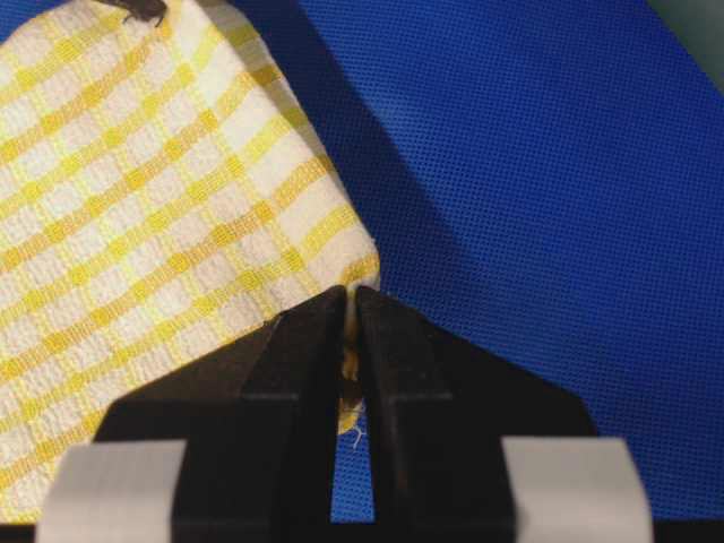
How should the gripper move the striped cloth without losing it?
Keep the corner pinched and lift slowly.
How far apart, point to point, are the spot at pixel (378, 222) and the spot at pixel (629, 114)? [millimeters]
81
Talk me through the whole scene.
A black two-jaw gripper with light grey parts comes in from the bottom of the view, closed around the corner of a white cloth with yellow stripes. The cloth covers the left side and lies on a blue woven surface. A dark object sits at the top left on the cloth's edge, and a greenish area shows in the top right corner.
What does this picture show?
A black gripper pinching the corner of a yellow and white striped cloth over a blue woven surface.
